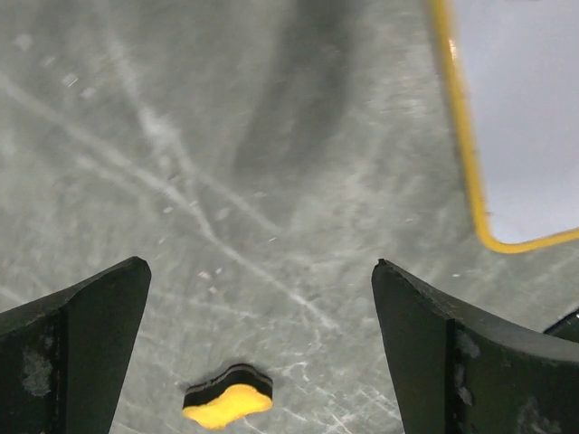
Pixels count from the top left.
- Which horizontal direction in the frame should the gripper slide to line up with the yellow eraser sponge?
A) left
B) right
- A
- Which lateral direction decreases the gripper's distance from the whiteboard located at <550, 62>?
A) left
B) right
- B
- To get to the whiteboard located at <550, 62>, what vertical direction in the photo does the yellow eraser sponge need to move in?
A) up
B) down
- A
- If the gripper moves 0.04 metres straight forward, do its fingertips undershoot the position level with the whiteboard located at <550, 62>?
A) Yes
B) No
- A
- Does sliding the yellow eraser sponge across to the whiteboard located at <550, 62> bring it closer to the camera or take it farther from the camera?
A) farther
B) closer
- B
